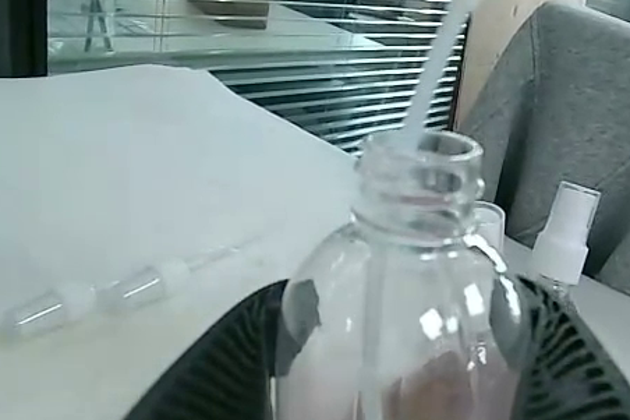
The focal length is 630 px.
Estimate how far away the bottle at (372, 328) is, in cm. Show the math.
Actual span ≈ 4.4 cm
Edges: (279, 328), (528, 328)
Span in pixels = 528 - 279 = 249 px
Distance = focal length × actual span / span in pixels = 630 × 4.4 / 249 = 11.1 cm
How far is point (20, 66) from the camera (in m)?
0.624
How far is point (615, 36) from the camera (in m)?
0.469
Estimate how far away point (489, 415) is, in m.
0.109
